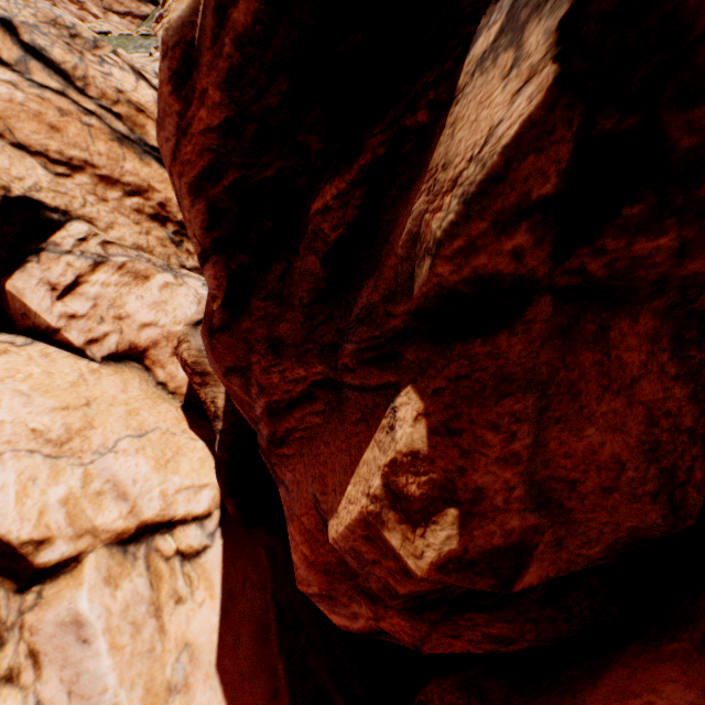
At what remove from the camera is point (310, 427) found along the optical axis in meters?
5.02

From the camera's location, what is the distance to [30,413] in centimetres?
976

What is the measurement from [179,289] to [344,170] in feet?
40.1

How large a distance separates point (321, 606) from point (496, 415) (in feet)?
12.7

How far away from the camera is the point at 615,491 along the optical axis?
2.66 meters

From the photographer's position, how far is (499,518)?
8.66ft

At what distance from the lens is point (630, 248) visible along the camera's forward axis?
2.15 metres

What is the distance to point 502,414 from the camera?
8.11ft

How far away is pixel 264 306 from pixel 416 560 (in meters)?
4.51

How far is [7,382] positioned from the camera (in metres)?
10.5

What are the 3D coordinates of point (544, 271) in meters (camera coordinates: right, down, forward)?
(1.26, -0.53, 2.31)

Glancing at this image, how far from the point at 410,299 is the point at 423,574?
2.18m

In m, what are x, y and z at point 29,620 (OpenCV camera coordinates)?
(-6.69, 5.55, 7.29)

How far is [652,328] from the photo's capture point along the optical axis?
103 inches

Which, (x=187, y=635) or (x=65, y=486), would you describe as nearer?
(x=187, y=635)

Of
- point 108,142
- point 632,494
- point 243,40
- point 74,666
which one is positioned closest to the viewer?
point 632,494

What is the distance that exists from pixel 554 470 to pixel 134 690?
910 cm

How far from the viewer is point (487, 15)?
2.49m

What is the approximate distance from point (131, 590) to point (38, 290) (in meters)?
11.3

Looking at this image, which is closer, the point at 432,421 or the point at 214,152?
the point at 432,421

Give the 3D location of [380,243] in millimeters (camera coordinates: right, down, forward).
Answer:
(289, -1115, 3621)

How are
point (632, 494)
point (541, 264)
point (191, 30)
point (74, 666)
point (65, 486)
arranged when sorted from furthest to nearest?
point (65, 486) > point (74, 666) > point (191, 30) > point (632, 494) > point (541, 264)
